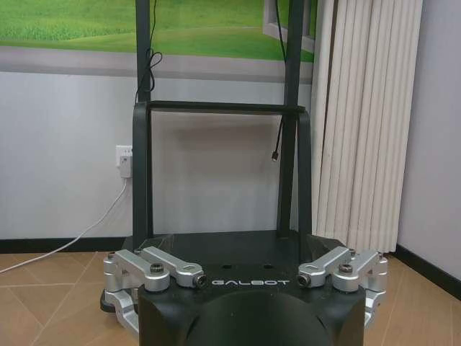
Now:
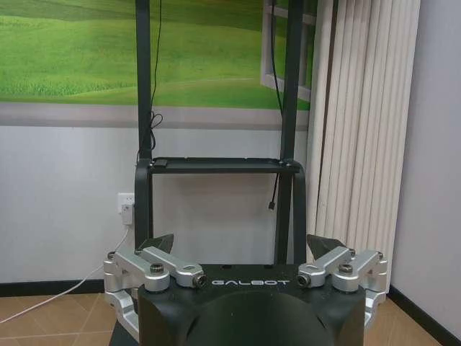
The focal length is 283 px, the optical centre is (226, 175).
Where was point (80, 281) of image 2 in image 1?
[75, 238]
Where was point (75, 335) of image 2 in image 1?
[70, 285]
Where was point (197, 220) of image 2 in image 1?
[197, 176]
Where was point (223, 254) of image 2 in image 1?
[224, 212]
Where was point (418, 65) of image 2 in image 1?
[427, 10]
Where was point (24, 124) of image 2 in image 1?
[18, 70]
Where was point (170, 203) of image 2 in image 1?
[170, 157]
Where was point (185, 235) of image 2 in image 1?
[185, 192]
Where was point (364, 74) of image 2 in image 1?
[371, 18]
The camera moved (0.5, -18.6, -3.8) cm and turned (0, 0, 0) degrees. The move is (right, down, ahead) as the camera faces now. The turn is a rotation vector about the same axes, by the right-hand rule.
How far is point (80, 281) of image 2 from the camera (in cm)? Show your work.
In image 1: (75, 238)
Lens distortion: small
Without the rotation = (75, 238) rotated by (0, 0, 0) degrees = (75, 238)
Shift in y = 238 - 281 = -43 px
Pixels from centre = 238 - 175 = 63 px
Depth = (focal length × move down - pixels from centre × move ahead) / shift = (283 × (-18.6) - 63 × (-3.8)) / (-43) = (-5263.8 - (-239.4)) / (-43) = -5024.4 / (-43) = 116.8 cm
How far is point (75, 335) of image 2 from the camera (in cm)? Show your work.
In image 1: (70, 285)
Lens distortion: small
Without the rotation = (70, 285) rotated by (0, 0, 0) degrees = (70, 285)
Shift in y = 285 - 335 = -50 px
Pixels from centre = 285 - 175 = 110 px
Depth = (focal length × move down - pixels from centre × move ahead) / shift = (283 × (-18.6) - 110 × (-3.8)) / (-50) = (-5263.8 - (-418)) / (-50) = -4845.8 / (-50) = 96.9 cm
